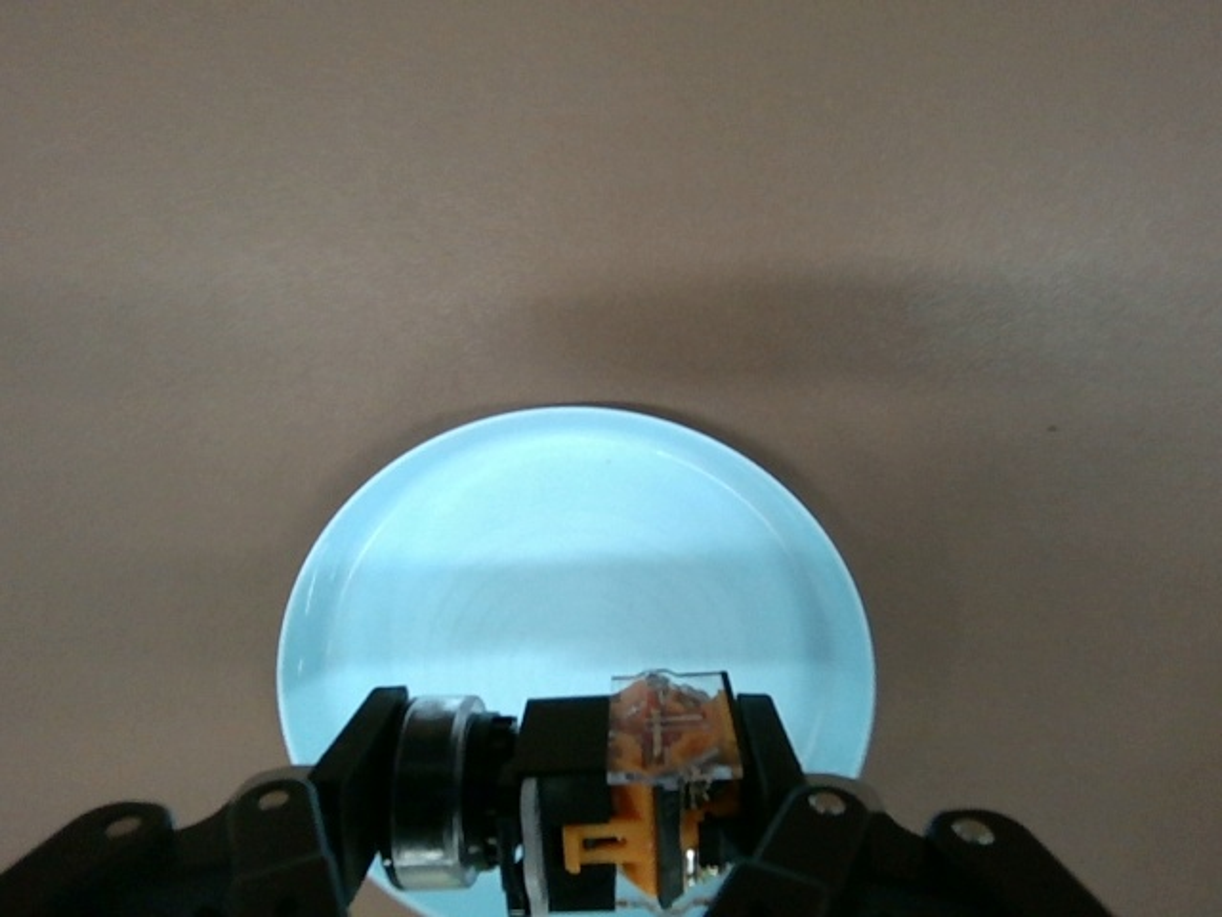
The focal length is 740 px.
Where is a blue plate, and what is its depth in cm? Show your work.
Position in the image: (545, 553)
Opposite edges: (297, 580), (856, 594)
Span in the image = sqrt((856 - 297)**2 + (594 - 580)**2) = 559 px
Actual span ~ 16.9 cm
Depth = focal length * actual span / span in the image = 740 * 16.9 / 559 = 22.4 cm
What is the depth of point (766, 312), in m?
0.224
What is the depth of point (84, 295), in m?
0.222
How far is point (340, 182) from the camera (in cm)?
21.6
